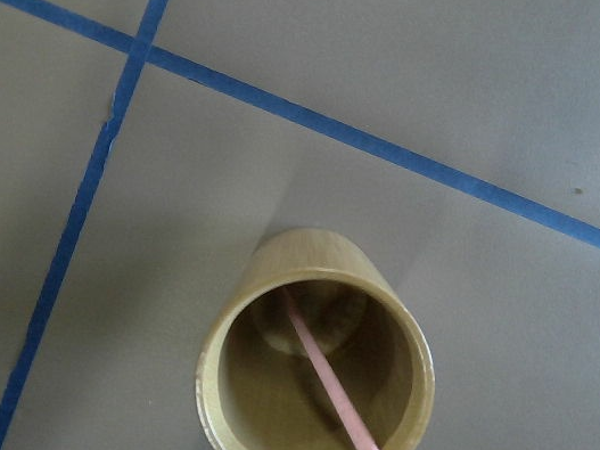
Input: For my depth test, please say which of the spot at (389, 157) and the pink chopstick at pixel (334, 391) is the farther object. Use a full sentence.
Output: Of the spot at (389, 157) and the pink chopstick at pixel (334, 391), the camera is farther from the spot at (389, 157).
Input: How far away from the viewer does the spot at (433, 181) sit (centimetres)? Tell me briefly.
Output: The spot at (433, 181) lies at roughly 30.2cm from the camera.
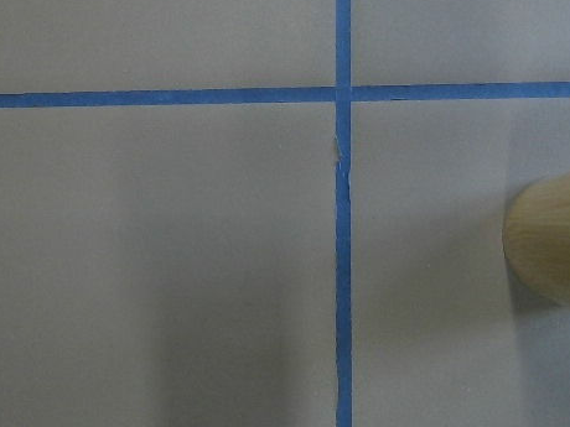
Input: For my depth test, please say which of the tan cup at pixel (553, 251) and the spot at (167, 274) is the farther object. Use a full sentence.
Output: Of the tan cup at pixel (553, 251) and the spot at (167, 274), the camera is farther from the spot at (167, 274).
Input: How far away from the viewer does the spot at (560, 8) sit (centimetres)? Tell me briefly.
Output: The spot at (560, 8) lies at roughly 35.8cm from the camera.
